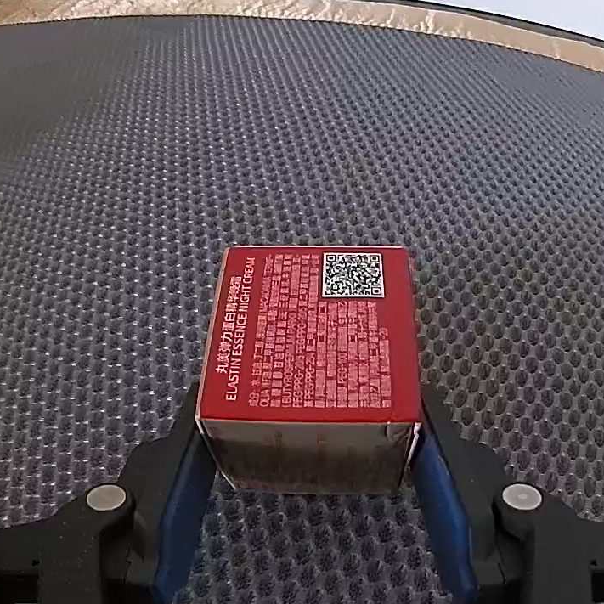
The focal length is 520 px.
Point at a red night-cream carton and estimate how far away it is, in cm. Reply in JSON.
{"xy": [311, 336], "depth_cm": 10.3}
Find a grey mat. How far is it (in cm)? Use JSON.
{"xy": [571, 239], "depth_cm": 19.4}
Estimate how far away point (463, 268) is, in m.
0.189
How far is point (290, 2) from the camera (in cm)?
36.9
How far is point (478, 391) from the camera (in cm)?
15.3
